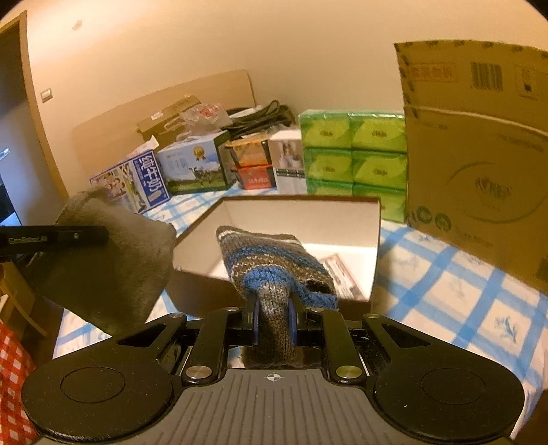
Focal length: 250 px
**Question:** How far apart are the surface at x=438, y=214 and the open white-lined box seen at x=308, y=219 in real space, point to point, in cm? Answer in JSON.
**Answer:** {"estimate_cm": 27.6}

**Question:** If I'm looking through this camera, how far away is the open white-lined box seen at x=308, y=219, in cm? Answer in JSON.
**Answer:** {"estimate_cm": 51.1}

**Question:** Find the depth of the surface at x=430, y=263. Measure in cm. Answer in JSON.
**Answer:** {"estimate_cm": 41.2}

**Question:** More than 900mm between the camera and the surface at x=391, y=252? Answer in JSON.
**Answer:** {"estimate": false}

